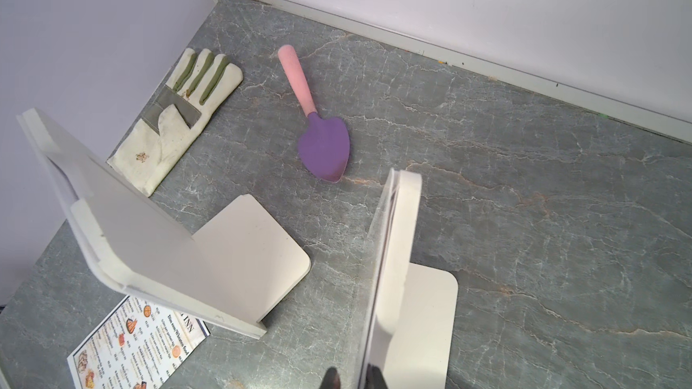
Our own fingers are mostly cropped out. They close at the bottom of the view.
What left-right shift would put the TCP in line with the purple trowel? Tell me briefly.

Just about 1.4 in left.

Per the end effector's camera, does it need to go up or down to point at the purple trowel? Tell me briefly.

Up, in its own frame.

